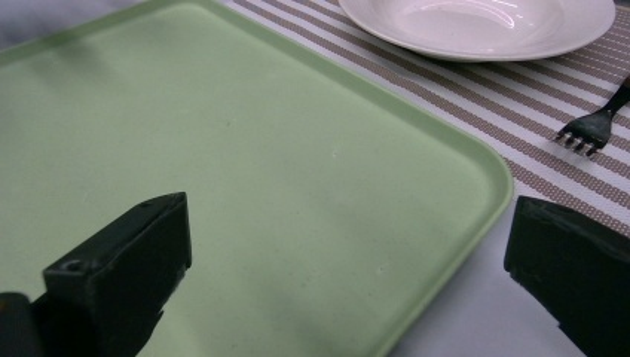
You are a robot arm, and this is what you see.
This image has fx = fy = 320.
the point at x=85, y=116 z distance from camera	23.5 cm
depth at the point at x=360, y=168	19.2 cm
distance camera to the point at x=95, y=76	26.8 cm
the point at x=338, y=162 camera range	19.5 cm
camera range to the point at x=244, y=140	21.2 cm
